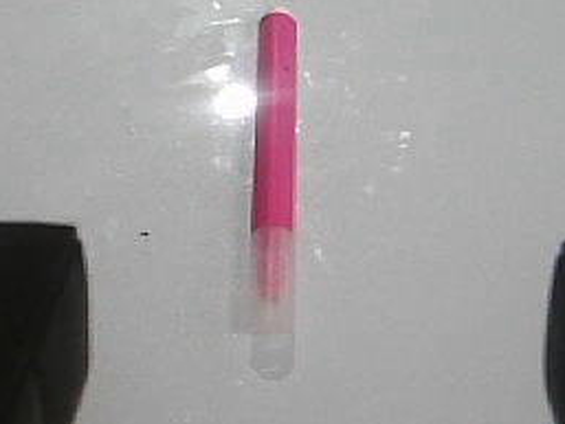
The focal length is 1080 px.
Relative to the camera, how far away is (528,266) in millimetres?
396

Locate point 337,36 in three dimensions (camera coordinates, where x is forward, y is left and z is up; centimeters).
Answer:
(43.8, -2.2, 7.2)

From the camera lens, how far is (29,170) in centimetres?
41.4

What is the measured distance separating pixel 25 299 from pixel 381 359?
0.291m

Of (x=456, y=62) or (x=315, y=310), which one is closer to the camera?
(x=315, y=310)

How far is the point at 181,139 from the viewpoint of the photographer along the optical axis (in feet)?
1.374

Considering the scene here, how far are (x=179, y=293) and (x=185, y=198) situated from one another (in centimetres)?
3.6

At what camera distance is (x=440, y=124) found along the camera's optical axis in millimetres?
420

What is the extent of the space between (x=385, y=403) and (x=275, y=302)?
5.1 cm

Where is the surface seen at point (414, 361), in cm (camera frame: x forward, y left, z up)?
(38.3, -4.6, -5.1)

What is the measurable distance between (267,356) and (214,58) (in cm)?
12.4

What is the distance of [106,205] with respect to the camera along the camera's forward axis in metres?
0.408

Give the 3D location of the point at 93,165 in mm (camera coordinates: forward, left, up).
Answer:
(415, 72, 18)

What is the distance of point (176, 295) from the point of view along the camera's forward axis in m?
0.393

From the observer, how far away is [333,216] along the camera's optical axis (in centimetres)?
40.4

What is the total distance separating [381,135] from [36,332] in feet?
1.079

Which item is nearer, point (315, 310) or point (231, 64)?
point (315, 310)

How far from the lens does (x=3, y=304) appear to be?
101mm

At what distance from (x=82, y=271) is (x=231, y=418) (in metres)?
0.271

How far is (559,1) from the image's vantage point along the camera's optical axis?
44.3 cm
